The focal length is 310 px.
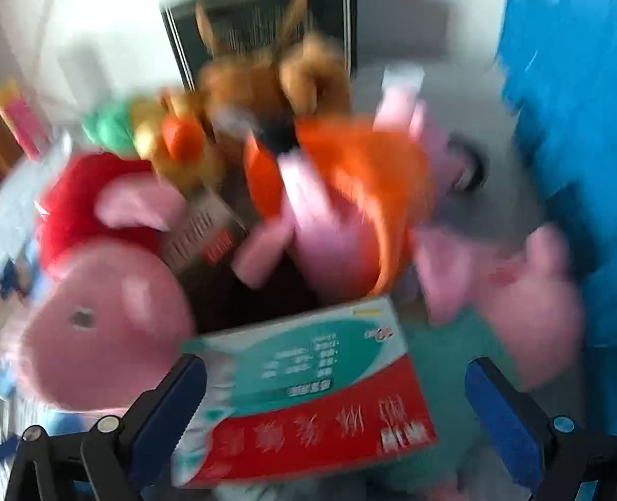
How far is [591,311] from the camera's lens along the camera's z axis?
0.128m

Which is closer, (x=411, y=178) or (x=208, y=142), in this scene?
(x=411, y=178)

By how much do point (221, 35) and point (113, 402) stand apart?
17.98 inches

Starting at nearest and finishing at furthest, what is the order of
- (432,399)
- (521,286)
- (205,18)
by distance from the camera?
(432,399), (521,286), (205,18)

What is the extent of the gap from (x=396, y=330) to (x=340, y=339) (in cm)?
2.5

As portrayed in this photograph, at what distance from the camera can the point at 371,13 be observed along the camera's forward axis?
435 millimetres

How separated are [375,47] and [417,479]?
2.066 ft

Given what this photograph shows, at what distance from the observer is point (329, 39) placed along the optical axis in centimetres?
38.3

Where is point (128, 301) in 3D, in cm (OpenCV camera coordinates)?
(-8.5, 2.2, 12.8)

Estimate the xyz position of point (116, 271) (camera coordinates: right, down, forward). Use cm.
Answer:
(-9.4, 0.9, 13.3)

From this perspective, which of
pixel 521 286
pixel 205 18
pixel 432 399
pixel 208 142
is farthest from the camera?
pixel 205 18

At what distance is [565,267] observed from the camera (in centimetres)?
15.4

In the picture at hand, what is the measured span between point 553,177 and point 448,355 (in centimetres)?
16.4

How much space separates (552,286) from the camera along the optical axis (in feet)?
0.482

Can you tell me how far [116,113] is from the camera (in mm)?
258

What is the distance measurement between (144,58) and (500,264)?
0.692 metres

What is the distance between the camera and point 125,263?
137 mm

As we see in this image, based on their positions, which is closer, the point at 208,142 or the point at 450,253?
the point at 450,253

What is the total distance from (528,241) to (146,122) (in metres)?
0.340

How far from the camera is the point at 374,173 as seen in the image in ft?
0.509

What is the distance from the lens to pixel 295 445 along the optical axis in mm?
102

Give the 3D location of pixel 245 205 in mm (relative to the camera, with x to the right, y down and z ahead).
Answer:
(-58, -41, 282)

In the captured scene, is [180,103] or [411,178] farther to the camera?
[180,103]
